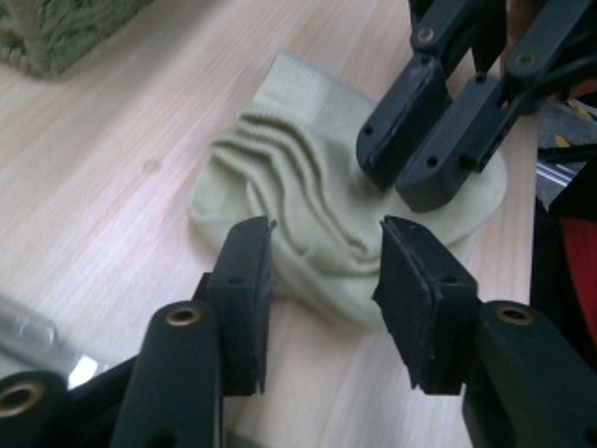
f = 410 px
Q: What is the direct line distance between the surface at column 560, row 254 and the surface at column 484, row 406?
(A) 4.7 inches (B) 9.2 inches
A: B
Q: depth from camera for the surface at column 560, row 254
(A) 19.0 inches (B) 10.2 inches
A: B
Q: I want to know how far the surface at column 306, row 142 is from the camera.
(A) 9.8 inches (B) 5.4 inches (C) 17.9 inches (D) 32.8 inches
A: B
